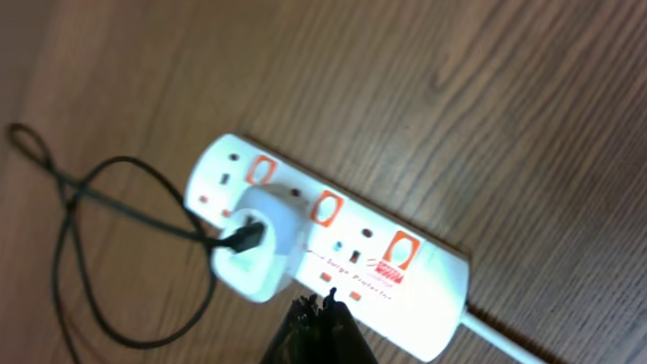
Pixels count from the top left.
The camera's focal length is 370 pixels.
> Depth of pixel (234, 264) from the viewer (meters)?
0.227
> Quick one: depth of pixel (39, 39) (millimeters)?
376
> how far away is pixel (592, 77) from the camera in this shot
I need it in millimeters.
204
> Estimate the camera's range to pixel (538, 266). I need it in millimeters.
217
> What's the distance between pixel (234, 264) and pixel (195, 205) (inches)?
2.9
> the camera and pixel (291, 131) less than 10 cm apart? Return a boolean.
false
